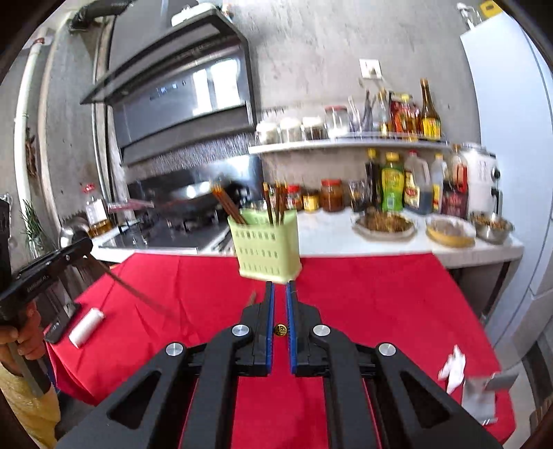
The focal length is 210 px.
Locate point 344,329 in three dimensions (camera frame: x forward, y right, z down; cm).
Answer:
(31.2, 10.6, 15.2)

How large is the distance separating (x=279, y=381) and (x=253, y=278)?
26.9cm

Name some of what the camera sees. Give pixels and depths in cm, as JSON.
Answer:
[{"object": "bottles", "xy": [392, 183], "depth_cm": 75.3}]

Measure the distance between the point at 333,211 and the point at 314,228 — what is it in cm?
17.2

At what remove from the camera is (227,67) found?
2.244 ft

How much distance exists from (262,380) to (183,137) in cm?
103.7

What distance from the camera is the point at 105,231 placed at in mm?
1074

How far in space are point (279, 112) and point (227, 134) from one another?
25.4 centimetres

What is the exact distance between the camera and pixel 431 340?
0.24 metres

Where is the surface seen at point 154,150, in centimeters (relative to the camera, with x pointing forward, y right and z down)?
(94.0, -67.2, -46.4)

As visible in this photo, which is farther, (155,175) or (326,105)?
(155,175)

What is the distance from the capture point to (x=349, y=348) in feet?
0.20

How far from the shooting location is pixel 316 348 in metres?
0.07

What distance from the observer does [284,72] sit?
71.0 centimetres

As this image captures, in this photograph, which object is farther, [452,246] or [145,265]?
[145,265]

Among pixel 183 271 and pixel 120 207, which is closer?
pixel 183 271

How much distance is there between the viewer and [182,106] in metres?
0.80

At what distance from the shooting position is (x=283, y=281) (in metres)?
0.46
